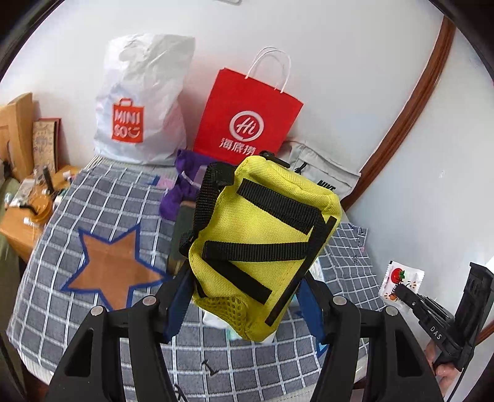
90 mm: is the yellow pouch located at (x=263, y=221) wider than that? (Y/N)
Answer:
N
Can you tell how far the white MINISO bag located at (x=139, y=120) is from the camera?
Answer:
308 mm
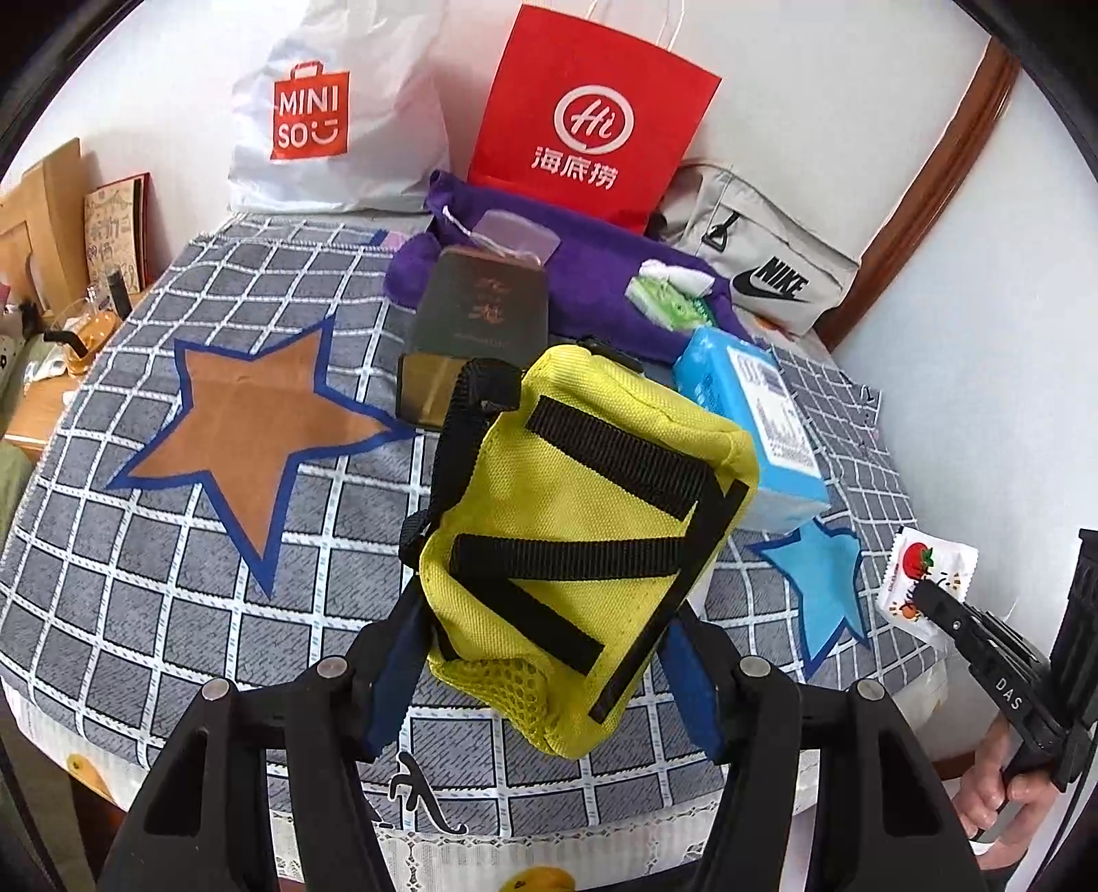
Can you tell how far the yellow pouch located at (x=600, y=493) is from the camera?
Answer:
97 mm
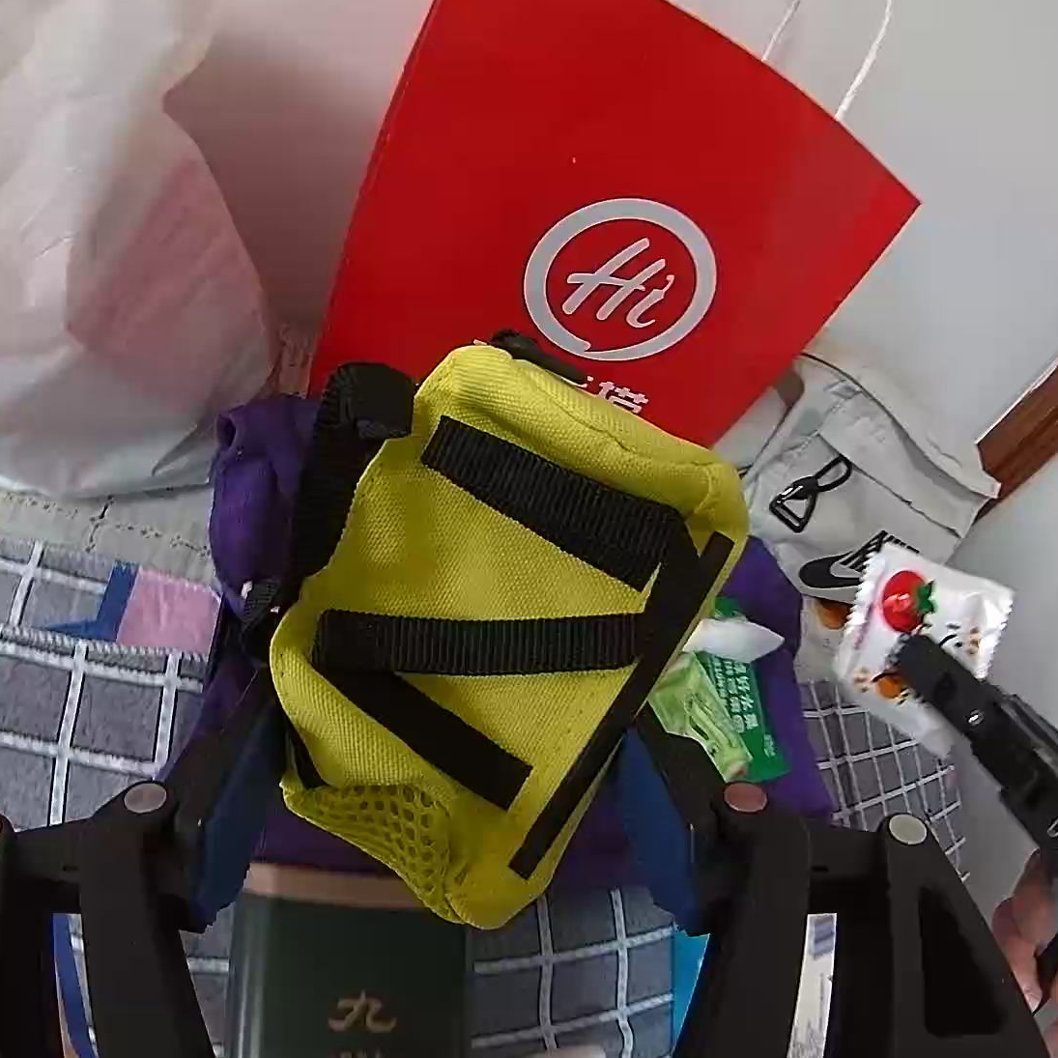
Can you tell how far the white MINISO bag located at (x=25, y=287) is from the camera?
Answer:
124 mm
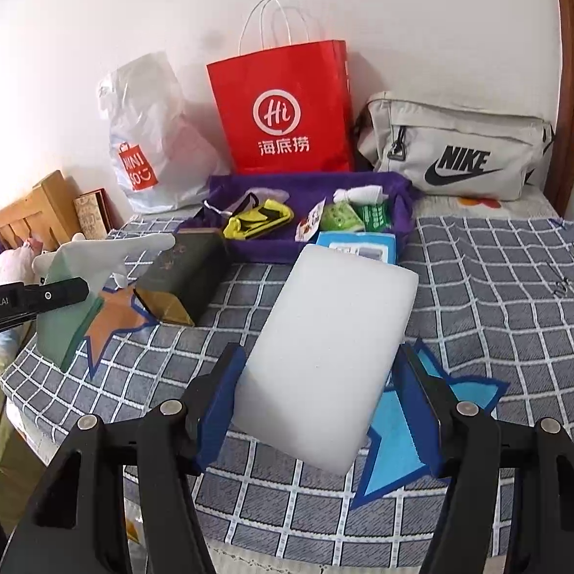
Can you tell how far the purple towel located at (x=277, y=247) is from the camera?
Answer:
380 mm
